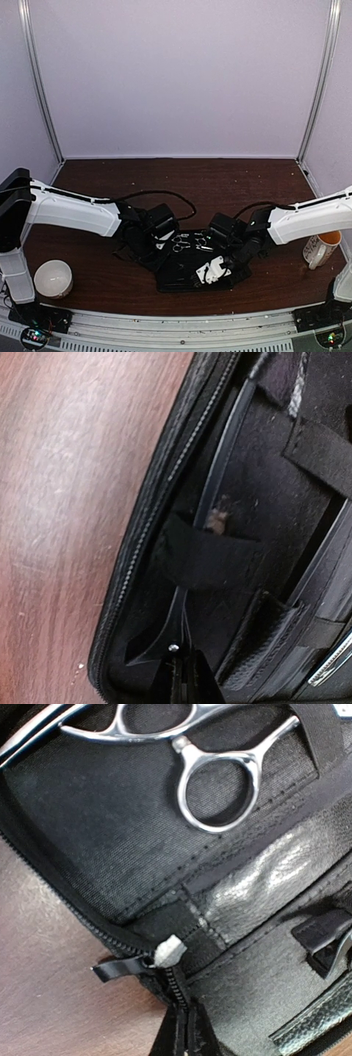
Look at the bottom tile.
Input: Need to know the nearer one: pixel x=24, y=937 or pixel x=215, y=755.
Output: pixel x=215, y=755
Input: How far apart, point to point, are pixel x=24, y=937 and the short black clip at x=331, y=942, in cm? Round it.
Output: 12
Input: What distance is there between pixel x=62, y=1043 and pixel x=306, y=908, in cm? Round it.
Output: 13
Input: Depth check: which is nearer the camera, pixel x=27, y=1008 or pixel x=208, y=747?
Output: pixel x=208, y=747
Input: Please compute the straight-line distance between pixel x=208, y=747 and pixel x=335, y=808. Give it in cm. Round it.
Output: 5
